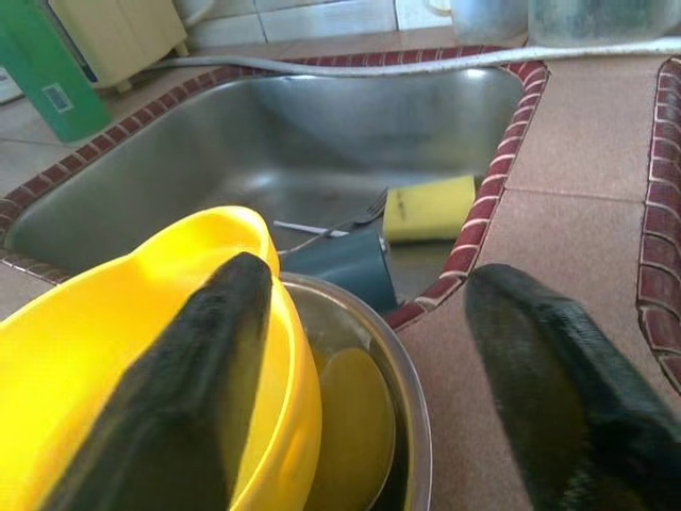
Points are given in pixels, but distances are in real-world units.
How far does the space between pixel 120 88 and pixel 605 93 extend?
517mm

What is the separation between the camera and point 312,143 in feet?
1.68

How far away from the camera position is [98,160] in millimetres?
436

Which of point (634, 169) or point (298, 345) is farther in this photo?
point (634, 169)

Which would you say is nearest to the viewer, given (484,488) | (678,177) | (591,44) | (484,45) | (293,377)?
(293,377)

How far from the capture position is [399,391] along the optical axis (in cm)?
12.6

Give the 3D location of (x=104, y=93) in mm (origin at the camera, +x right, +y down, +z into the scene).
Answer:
(-289, -189, 525)

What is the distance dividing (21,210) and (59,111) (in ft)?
0.38

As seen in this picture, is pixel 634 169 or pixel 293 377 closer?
pixel 293 377

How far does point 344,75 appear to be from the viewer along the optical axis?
1.392ft

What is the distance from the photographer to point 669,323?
149mm

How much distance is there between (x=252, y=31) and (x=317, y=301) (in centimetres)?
50.7

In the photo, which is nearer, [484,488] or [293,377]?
[293,377]

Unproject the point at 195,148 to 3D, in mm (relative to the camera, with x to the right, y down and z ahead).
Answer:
(-177, -120, 521)

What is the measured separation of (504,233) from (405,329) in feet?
0.23

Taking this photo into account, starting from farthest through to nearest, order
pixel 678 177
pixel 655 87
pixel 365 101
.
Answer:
pixel 365 101, pixel 655 87, pixel 678 177

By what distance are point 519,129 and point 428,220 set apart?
159 mm

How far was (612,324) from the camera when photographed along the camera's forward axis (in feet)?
0.50

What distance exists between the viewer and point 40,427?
5.25 inches

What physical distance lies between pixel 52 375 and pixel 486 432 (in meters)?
0.14

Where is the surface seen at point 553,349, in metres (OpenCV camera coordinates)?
(0.034, 0.016, 0.068)

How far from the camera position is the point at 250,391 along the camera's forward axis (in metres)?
0.08

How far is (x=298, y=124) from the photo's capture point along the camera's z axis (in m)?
0.50
